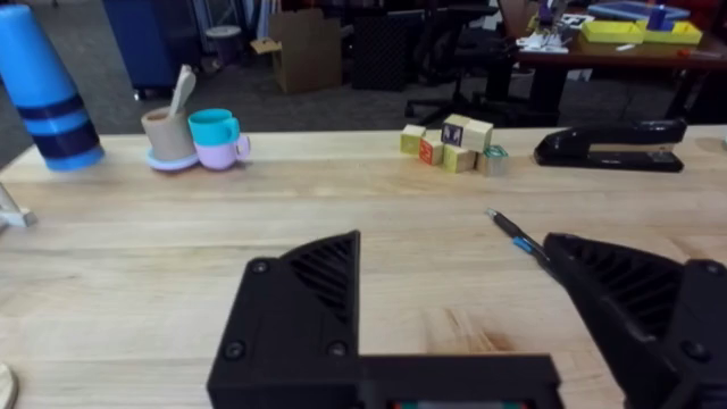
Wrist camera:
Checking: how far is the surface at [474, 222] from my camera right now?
Approximately 47.1 cm
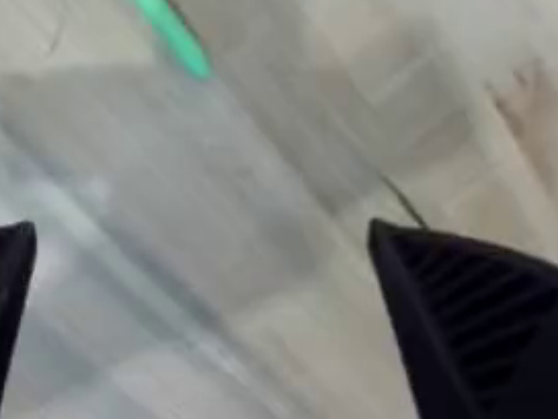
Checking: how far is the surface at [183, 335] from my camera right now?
Approximately 38.9 cm
